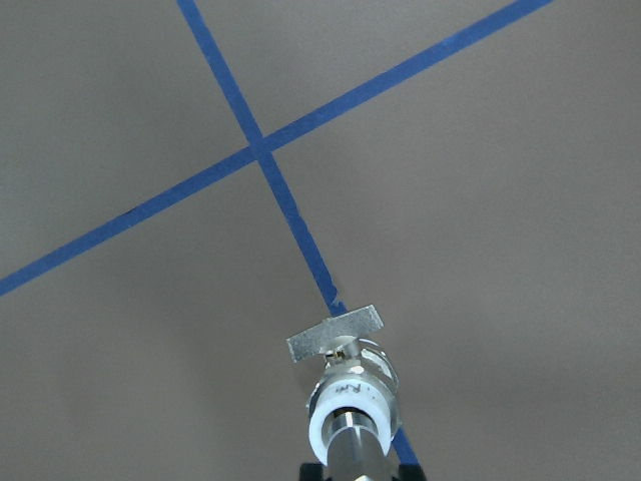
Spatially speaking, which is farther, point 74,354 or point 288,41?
point 74,354

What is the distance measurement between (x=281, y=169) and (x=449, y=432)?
0.188 m

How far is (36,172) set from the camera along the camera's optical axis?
31.0 centimetres

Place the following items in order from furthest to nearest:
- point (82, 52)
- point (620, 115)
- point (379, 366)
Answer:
point (82, 52), point (620, 115), point (379, 366)

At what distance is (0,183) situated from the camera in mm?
314

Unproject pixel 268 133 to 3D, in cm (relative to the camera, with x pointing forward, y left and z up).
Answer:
(28.7, 3.2, 6.5)

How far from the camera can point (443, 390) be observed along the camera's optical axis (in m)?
0.277

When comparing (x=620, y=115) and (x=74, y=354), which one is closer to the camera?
(x=620, y=115)

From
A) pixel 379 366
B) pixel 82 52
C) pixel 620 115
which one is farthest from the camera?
pixel 82 52

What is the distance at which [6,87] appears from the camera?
12.26 inches

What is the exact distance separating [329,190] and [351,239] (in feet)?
0.108

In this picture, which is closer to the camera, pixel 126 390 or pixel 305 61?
pixel 305 61

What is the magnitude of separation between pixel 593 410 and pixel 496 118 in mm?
177

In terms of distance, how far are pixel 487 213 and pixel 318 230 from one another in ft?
0.327

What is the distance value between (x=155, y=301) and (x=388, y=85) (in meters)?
0.200

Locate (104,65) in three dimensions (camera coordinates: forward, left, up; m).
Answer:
(0.301, 0.141, 0.113)

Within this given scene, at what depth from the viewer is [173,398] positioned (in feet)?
0.990

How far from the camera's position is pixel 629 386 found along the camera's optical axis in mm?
261

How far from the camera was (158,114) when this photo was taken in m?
0.296

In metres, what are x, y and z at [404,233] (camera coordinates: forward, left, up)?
(0.277, -0.050, 0.003)

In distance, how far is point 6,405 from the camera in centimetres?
32.0

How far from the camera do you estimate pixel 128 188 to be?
0.301 meters

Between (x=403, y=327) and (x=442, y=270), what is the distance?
42 mm
